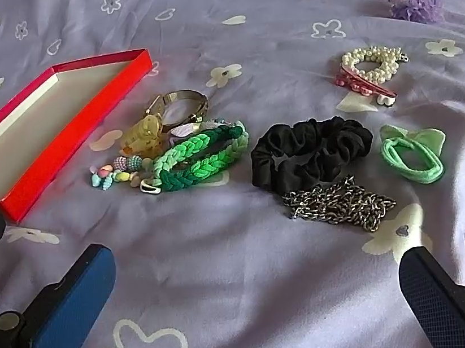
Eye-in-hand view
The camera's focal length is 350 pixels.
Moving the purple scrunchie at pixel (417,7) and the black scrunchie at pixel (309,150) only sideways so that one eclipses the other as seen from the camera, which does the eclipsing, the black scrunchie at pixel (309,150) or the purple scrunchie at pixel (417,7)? the black scrunchie
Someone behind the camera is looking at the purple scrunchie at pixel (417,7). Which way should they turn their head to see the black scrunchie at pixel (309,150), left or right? left
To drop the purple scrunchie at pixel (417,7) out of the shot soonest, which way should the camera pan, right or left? left
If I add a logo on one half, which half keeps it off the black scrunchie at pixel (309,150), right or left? left
